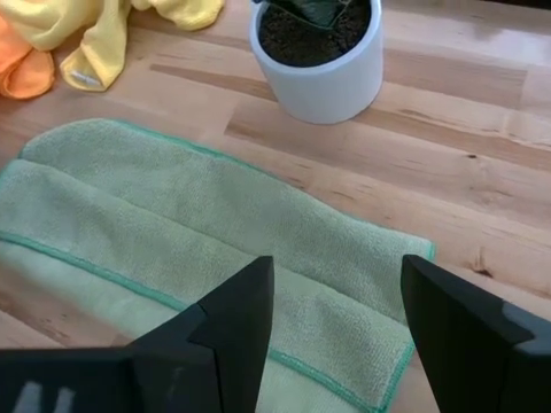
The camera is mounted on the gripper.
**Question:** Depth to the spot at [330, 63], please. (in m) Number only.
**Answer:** 0.254

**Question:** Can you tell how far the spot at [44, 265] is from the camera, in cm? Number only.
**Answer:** 36.4

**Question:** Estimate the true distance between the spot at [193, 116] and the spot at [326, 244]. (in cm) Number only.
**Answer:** 18.2

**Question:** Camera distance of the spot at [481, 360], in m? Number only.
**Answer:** 0.063

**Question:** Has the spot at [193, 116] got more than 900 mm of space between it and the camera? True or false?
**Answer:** false

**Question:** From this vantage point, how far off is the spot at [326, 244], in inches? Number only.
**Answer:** 11.5

